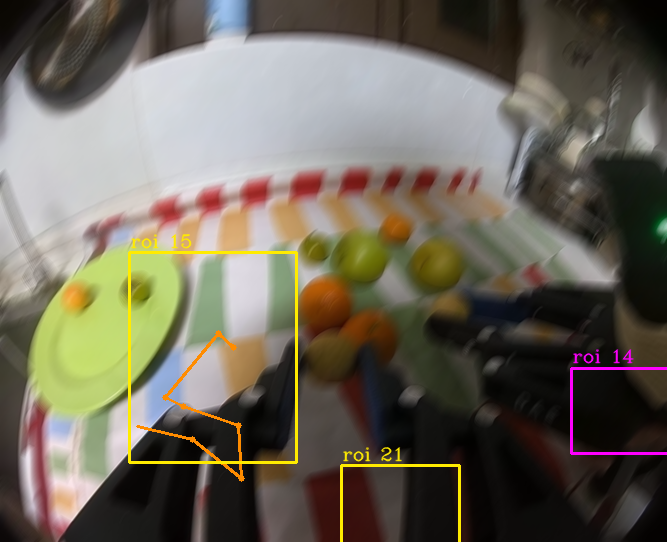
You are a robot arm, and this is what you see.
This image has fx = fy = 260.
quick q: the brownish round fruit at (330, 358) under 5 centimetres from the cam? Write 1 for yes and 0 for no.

0

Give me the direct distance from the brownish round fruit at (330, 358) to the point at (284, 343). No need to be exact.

approx 8 centimetres

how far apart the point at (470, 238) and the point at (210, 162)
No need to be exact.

Just about 38 centimetres.

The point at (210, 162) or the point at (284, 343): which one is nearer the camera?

The point at (284, 343) is closest.

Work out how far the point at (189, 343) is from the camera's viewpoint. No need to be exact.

Its depth is about 18 centimetres.

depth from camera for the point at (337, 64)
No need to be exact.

That's 26 centimetres.

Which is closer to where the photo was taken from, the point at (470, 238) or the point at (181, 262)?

The point at (181, 262) sits closer.

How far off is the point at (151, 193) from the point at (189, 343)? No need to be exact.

~26 centimetres

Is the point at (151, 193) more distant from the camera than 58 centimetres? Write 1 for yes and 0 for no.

0

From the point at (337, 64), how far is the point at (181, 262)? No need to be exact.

Estimated: 33 centimetres.

